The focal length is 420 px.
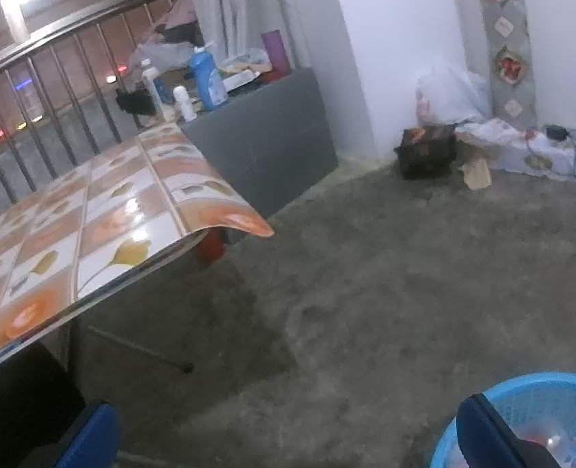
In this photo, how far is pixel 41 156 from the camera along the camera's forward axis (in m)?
2.28

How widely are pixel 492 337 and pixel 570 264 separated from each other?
0.873ft

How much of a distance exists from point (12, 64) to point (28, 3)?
0.39 meters

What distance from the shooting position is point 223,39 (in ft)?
4.67

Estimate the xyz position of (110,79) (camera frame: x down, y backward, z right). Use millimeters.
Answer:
(-1014, -2374, -1117)

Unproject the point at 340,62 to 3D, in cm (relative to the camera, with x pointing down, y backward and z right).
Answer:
(-57.2, -129.3, 16.9)

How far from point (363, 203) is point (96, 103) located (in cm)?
201.9

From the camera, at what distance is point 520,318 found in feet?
2.04

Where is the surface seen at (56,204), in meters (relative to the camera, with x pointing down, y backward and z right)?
(-0.050, -0.512, -0.316)

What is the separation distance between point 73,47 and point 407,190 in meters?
2.20

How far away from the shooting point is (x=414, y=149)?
118.6 centimetres

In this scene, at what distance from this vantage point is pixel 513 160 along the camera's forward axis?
3.497ft

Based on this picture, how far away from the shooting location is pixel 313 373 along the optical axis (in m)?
0.67

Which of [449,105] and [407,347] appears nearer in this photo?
[407,347]

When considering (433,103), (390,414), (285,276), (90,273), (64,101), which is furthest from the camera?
(64,101)

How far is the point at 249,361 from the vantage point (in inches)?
29.26

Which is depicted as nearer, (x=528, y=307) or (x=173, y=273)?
(x=528, y=307)

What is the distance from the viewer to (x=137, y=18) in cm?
227.9

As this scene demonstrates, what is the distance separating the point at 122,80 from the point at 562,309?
100.25 inches

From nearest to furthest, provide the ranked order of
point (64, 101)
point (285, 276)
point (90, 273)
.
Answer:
point (90, 273)
point (285, 276)
point (64, 101)

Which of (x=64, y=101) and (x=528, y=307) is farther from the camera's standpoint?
(x=64, y=101)

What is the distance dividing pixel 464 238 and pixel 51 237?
807 millimetres

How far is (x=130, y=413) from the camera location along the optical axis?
0.71 meters
